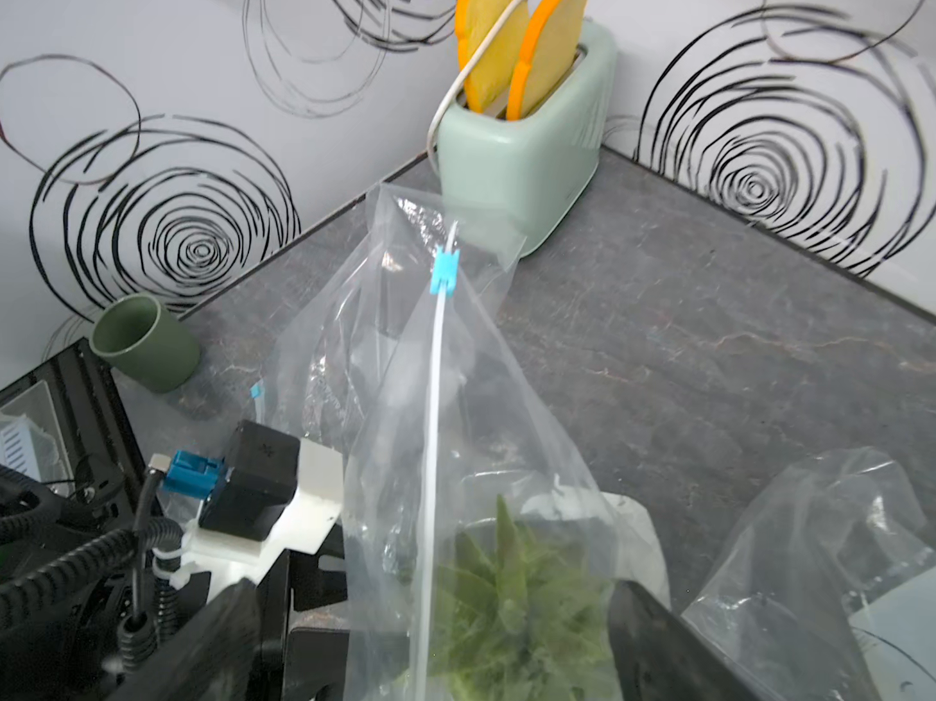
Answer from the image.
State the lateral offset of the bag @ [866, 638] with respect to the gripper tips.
right 11.2 in

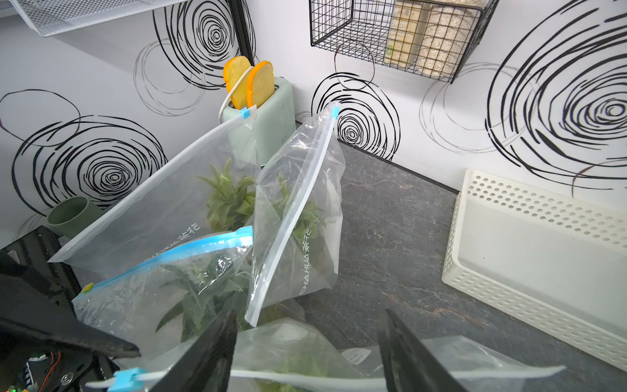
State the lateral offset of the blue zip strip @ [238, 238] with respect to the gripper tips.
left 2.3 in

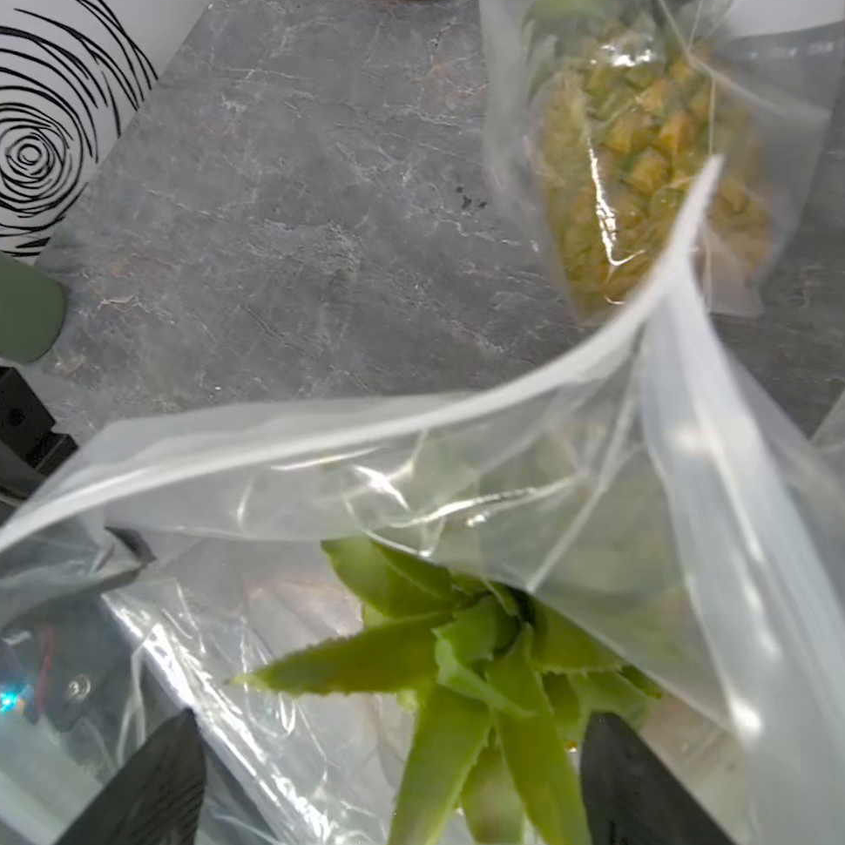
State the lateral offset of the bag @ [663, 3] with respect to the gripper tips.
right 4.2 in

